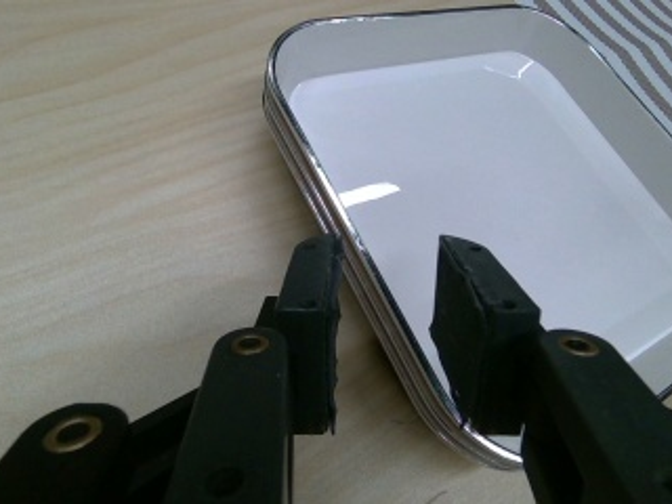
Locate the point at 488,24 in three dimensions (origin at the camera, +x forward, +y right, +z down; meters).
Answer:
(0.201, 0.068, -0.102)

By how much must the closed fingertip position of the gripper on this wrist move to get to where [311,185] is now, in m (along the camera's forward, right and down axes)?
(0.011, -0.020, -0.025)

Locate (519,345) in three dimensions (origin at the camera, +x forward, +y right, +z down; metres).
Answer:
(0.072, 0.029, 0.015)

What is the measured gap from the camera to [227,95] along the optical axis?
0.561 ft

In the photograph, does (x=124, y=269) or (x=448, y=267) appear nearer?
(x=448, y=267)

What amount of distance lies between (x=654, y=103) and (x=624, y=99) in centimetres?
7.3

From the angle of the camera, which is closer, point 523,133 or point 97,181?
point 97,181

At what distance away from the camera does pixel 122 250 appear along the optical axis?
13.4cm

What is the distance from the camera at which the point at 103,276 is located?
0.13 meters

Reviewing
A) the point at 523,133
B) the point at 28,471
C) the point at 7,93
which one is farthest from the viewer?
the point at 523,133

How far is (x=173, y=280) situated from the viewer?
5.26 inches

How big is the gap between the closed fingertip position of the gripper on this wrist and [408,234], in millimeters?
50

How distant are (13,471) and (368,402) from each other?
0.09 m

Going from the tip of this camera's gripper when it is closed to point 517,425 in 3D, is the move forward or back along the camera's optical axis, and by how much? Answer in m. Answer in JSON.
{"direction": "back", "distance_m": 0.036}

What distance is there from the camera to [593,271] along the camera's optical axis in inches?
6.82

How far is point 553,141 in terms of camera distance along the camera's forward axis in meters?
0.20

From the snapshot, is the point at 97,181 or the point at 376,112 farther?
the point at 376,112

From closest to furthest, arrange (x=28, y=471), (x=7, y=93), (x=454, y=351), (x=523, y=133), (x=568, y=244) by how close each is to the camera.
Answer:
(x=28, y=471) < (x=454, y=351) < (x=7, y=93) < (x=568, y=244) < (x=523, y=133)

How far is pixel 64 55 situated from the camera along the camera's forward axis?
0.16 meters

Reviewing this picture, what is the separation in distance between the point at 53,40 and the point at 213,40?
55 millimetres

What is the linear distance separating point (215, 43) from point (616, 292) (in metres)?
0.18

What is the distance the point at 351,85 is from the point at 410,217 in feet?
0.20

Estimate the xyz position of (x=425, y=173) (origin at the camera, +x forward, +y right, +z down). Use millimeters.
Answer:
(173, 34, -30)

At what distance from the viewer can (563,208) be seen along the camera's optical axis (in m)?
0.18

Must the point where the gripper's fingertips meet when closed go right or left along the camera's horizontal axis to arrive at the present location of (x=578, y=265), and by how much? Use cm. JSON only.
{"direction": "right", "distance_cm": 8.1}

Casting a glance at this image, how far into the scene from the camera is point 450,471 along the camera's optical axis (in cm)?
12.8
